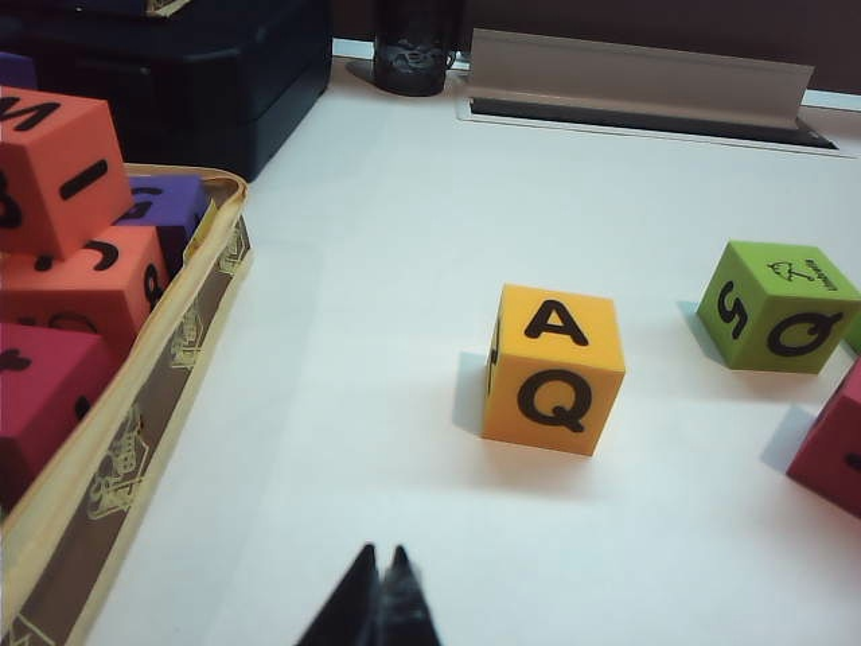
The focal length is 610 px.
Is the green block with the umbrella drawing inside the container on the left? No, it is on the white surface on the right.
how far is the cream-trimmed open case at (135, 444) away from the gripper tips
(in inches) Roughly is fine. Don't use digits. six inches
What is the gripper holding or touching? The gripper isn't holding or touching anything.
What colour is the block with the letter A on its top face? Yellow-orange
